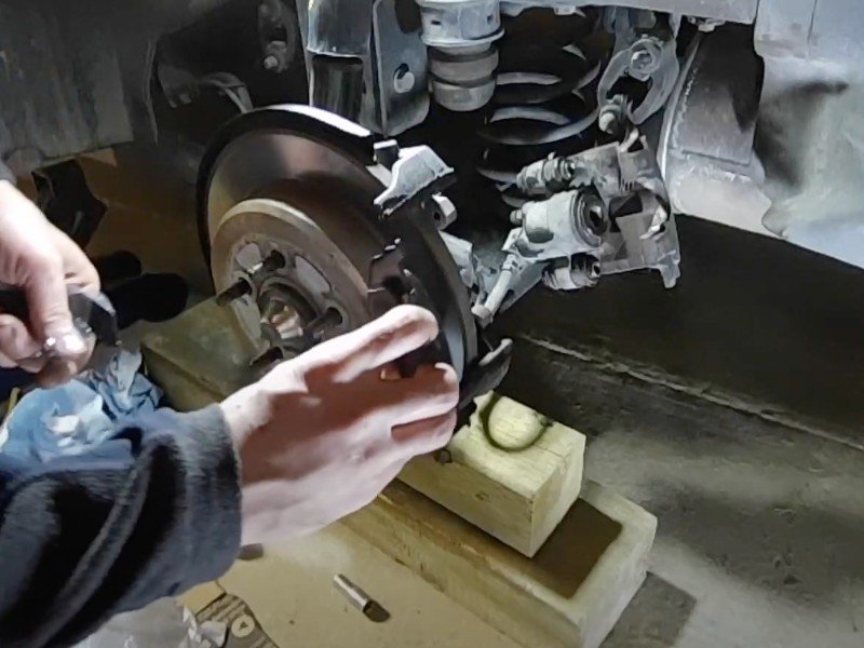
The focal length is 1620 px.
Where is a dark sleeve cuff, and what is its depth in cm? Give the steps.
Location: (204, 489)
Edges: (193, 412), (215, 578)
Apparent size = √((215 - 193)² + (578 - 412)²) = 167 px
Actual size ≈ 11.7 cm
Distance = focal length · actual size / apparent size = 1620 · 11.7 / 167 = 113.5 cm
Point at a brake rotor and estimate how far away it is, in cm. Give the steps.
Location: (319, 235)
Edges: (208, 149), (472, 361)
Apparent size = √((472 - 208)² + (361 - 149)²) = 339 px
Actual size ≈ 30.7 cm
Distance = focal length · actual size / apparent size = 1620 · 30.7 / 339 = 146.7 cm
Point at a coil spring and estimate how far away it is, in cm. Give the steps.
Location: (540, 96)
Edges: (503, 200), (568, 16)
Apparent size = √((568 - 503)² + (200 - 16)²) = 195 px
Actual size ≈ 19.5 cm
Distance = focal length · actual size / apparent size = 1620 · 19.5 / 195 = 162.0 cm
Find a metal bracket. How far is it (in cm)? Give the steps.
Location: (412, 178)
Edges: (376, 205), (440, 158)
Apparent size = √((440 - 376)² + (205 - 158)²) = 79 px
Actual size ≈ 6.8 cm
Distance = focal length · actual size / apparent size = 1620 · 6.8 / 79 = 139.4 cm
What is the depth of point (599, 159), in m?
1.482
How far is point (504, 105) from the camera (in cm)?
162.1
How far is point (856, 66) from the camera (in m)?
1.274
